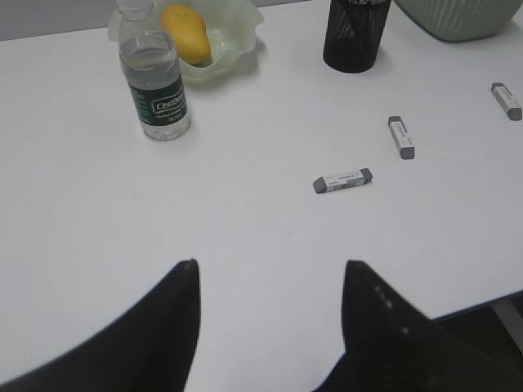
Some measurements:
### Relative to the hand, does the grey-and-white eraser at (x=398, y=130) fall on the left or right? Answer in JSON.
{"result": "right"}

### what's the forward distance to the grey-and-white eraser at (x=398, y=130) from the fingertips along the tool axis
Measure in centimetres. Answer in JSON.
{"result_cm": 37.9}

